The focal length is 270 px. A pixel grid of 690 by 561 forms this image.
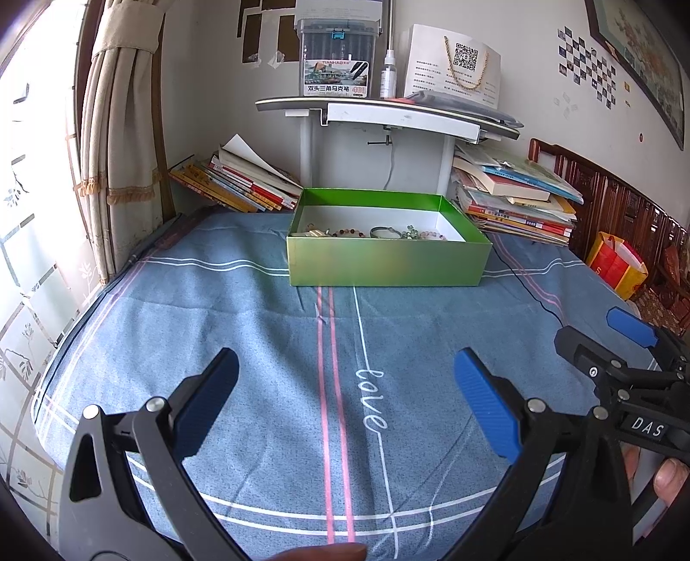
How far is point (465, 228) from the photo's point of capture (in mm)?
402

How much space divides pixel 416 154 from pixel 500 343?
0.55 meters

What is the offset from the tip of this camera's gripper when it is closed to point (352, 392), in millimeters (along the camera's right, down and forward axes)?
(7, 72, 94)

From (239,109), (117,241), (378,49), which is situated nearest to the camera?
(117,241)

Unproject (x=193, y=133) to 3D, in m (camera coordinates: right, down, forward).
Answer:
(-0.396, -0.370, 0.543)

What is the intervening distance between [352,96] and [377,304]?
0.40 metres

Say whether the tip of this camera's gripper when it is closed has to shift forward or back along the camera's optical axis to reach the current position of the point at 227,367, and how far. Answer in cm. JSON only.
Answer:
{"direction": "back", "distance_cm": 3.8}

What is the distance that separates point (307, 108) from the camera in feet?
1.13

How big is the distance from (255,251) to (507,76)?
82.0 centimetres

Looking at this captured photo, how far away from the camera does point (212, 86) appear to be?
0.49 metres

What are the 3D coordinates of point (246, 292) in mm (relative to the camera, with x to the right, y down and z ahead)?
(-125, 24, 324)

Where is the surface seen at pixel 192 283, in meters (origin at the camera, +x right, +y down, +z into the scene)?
(-0.222, 0.014, 0.340)

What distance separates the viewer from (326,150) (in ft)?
2.06

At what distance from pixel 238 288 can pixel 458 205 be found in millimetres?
586

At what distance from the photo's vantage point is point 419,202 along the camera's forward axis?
1.633ft

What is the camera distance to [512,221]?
504 millimetres

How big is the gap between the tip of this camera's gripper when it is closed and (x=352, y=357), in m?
0.14

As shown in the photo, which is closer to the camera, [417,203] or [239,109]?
[417,203]

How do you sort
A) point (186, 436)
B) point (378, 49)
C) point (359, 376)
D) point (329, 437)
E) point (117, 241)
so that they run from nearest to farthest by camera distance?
point (186, 436)
point (329, 437)
point (359, 376)
point (117, 241)
point (378, 49)

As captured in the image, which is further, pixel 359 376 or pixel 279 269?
pixel 279 269

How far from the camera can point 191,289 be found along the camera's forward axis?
329mm

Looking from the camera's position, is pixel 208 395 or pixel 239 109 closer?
pixel 208 395

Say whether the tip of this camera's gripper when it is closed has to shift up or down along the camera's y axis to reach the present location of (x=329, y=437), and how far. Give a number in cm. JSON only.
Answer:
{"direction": "down", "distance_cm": 9.7}

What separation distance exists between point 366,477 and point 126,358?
11.04 inches

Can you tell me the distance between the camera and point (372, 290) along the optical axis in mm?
352

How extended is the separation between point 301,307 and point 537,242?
21.08 inches

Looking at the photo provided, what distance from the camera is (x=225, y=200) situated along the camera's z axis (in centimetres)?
53.0
